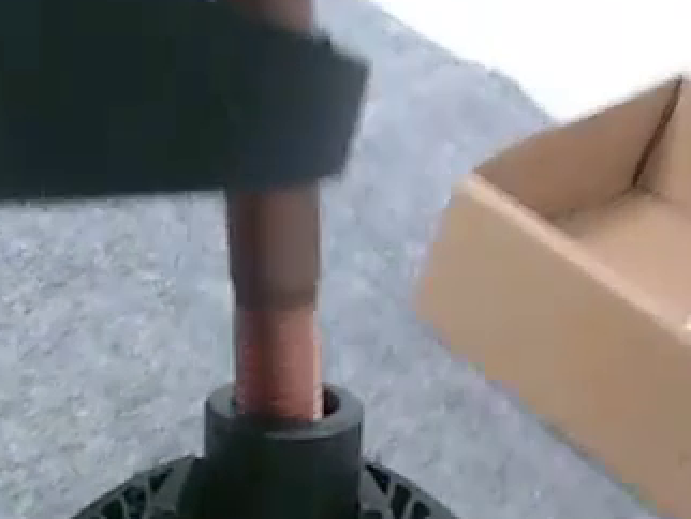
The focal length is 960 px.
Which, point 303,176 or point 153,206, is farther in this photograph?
point 153,206

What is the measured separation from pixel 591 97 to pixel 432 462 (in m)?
0.277

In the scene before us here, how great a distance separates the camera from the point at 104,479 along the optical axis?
0.972ft

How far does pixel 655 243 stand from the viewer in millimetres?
464

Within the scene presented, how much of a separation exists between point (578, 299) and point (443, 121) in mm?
204

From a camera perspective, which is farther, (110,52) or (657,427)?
(657,427)

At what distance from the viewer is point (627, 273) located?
1.445ft

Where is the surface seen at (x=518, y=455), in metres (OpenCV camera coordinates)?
(0.062, 0.070, 0.344)

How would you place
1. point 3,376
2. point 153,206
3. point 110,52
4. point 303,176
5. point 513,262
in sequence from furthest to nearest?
point 153,206 > point 513,262 > point 3,376 > point 303,176 > point 110,52

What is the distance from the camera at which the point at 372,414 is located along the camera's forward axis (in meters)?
0.343

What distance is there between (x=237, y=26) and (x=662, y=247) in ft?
1.354

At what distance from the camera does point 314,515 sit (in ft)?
0.384

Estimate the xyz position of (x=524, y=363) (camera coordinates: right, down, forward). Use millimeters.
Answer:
(66, 38, 355)

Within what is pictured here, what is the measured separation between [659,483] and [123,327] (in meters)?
0.196

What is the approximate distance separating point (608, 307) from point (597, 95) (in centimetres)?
24.1

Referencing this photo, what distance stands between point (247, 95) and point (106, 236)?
30.9 centimetres

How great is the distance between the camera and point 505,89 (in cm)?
55.3

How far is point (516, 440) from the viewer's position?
0.348 meters

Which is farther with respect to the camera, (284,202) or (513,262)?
(513,262)

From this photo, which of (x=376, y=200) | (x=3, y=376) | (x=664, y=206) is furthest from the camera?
(x=664, y=206)

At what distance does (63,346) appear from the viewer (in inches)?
13.16

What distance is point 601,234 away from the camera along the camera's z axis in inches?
18.05

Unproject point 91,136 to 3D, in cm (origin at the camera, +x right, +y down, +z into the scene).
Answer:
(-1.9, -0.9, 7.1)
